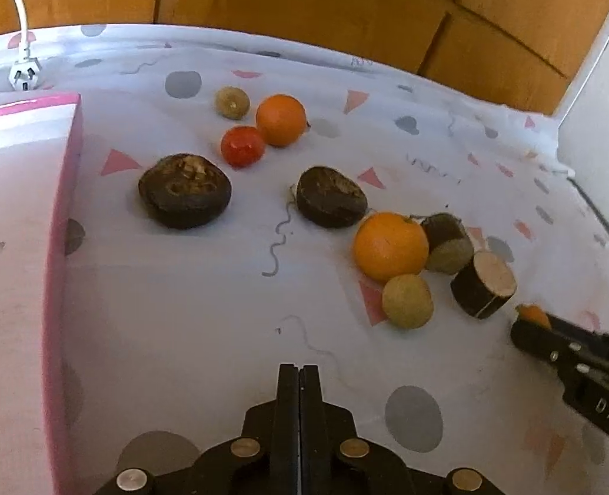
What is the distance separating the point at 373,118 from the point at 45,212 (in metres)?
0.30

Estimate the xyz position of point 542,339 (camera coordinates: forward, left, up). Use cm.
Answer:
(16.7, -13.5, -4.9)

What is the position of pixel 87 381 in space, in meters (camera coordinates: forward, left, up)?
(0.106, 0.078, -0.046)

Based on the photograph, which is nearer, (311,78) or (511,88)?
(311,78)

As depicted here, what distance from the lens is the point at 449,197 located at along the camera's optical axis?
29.5cm

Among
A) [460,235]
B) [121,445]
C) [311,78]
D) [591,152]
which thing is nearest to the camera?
[121,445]

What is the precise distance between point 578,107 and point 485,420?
769 mm

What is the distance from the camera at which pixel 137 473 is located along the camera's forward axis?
0.202 feet

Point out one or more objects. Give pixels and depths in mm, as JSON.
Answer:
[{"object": "plug", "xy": [23, 74], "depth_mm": 226}]

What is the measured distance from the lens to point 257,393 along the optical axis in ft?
0.41

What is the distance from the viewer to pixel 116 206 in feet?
0.56

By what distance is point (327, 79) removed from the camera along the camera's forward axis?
384mm

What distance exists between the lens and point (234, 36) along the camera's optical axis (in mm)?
377

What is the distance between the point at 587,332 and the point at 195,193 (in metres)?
0.24

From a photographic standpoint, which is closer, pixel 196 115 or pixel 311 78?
pixel 196 115

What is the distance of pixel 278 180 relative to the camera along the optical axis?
0.23m

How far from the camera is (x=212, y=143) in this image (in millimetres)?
237

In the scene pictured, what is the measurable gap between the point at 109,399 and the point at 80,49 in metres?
0.39
